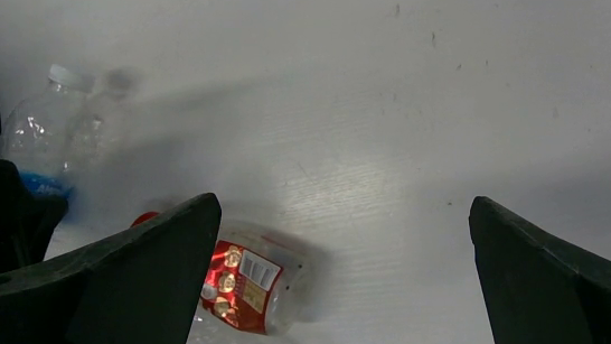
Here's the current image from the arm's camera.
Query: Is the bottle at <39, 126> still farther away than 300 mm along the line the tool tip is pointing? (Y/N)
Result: N.
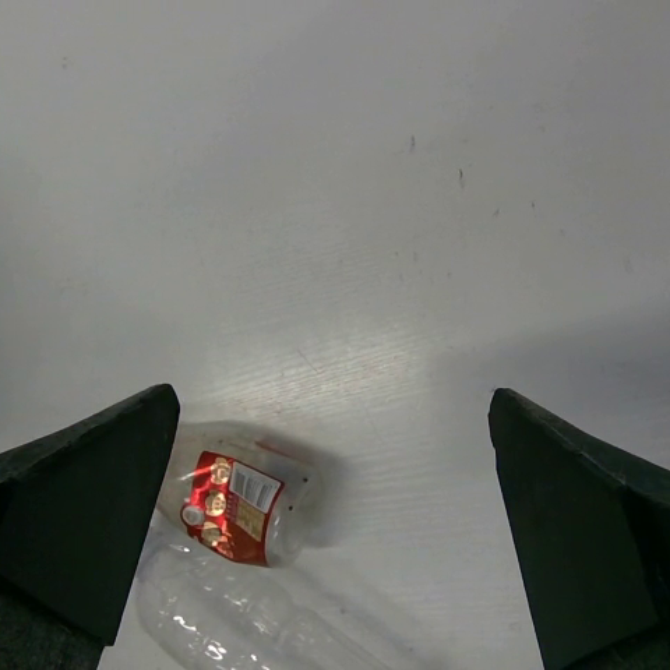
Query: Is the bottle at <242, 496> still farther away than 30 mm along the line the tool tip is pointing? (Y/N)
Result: Y.
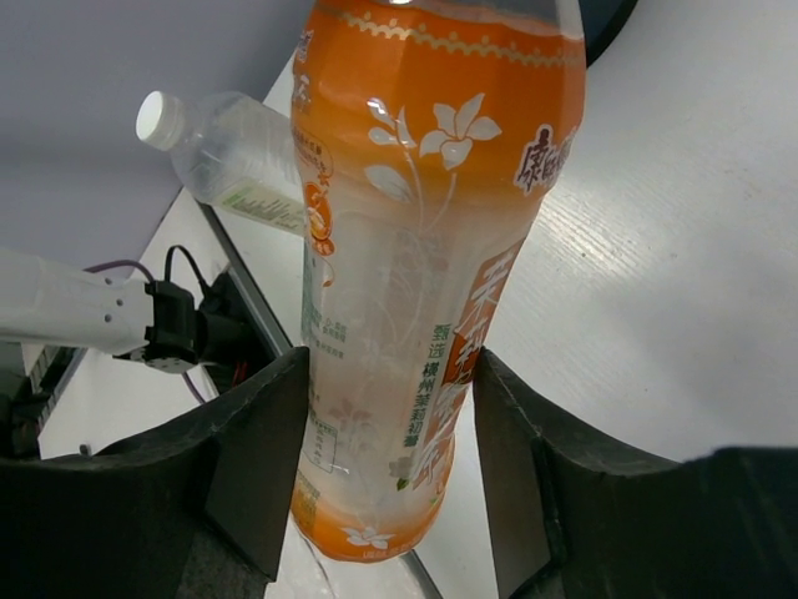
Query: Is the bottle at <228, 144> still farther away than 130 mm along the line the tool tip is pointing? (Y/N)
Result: Y.
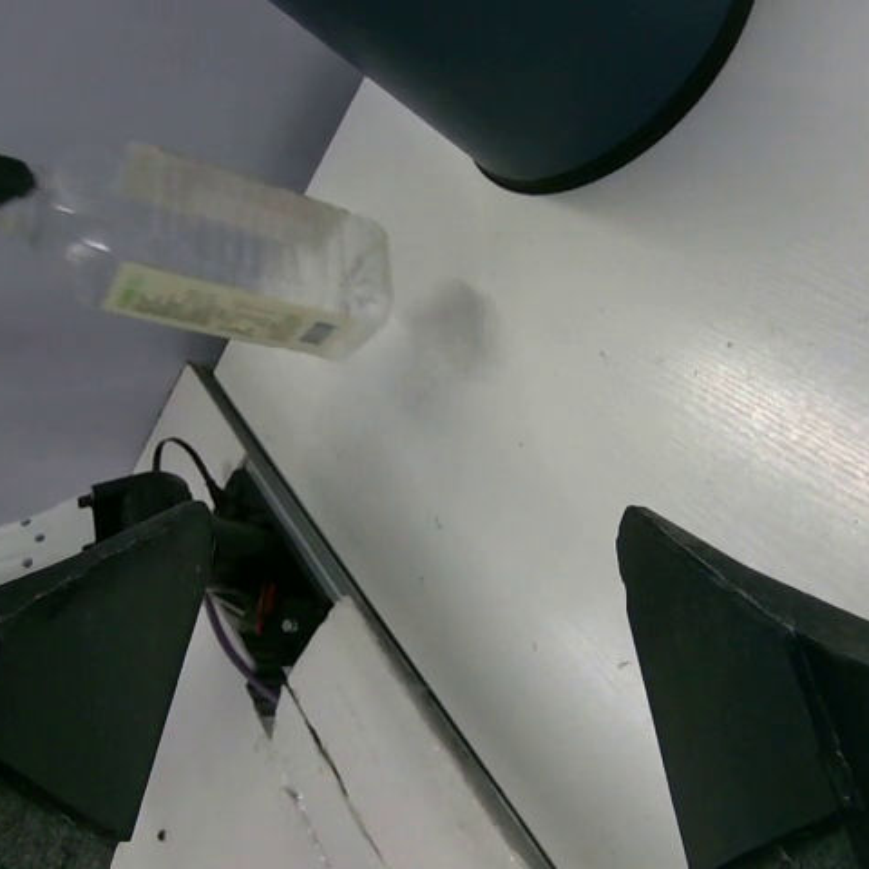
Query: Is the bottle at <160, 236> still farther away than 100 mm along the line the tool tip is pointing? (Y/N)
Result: Y.
